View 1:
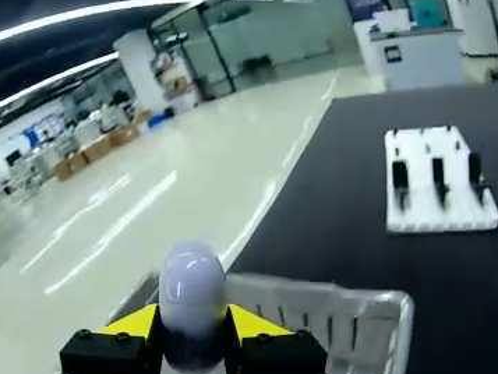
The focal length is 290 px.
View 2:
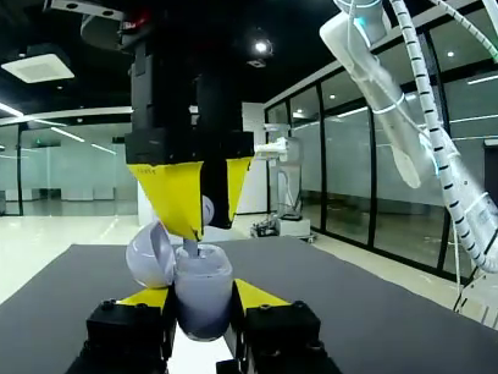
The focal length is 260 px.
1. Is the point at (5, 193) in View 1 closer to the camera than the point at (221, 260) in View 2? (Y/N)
N
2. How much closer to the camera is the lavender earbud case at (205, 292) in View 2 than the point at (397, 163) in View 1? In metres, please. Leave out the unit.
0.27
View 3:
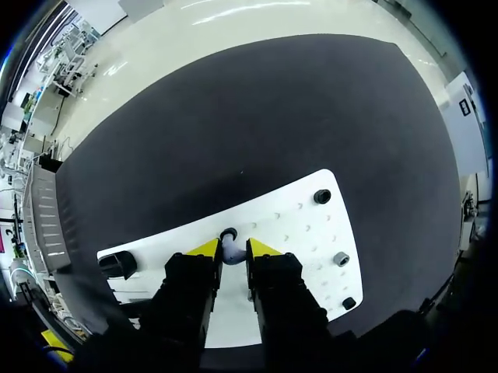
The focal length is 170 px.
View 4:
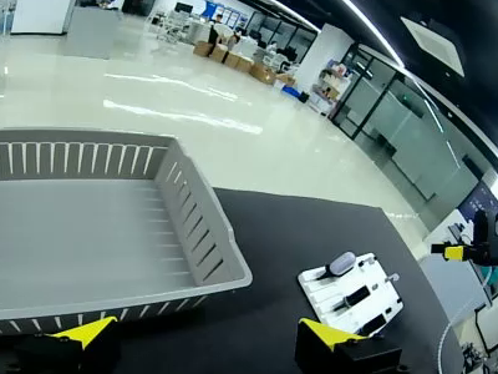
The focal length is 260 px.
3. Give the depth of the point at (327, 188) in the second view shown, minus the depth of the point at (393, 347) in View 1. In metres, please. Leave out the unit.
3.56
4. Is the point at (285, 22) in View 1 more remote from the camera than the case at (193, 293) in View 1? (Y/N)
Y
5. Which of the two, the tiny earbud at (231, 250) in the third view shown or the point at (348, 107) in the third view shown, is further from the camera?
point at (348, 107) in the third view shown
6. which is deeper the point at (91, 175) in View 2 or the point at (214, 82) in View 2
point at (91, 175) in View 2
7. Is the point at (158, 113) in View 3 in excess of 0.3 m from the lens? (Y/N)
N
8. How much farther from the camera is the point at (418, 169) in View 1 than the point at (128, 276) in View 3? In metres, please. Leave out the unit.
0.30
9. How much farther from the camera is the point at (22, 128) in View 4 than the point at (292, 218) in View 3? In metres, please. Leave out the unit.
0.10
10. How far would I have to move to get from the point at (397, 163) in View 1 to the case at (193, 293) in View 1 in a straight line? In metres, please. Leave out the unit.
0.37
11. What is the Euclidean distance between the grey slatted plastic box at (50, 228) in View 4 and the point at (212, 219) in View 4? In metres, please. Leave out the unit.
0.20
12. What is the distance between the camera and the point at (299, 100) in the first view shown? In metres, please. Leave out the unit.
3.83
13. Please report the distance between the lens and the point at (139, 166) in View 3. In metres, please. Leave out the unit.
0.16
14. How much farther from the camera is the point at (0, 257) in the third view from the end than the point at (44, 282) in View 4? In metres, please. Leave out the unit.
1.51
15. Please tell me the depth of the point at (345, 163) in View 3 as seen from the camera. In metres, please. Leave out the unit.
0.13
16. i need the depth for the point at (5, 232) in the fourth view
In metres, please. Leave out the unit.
0.20
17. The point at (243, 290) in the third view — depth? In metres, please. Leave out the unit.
0.12
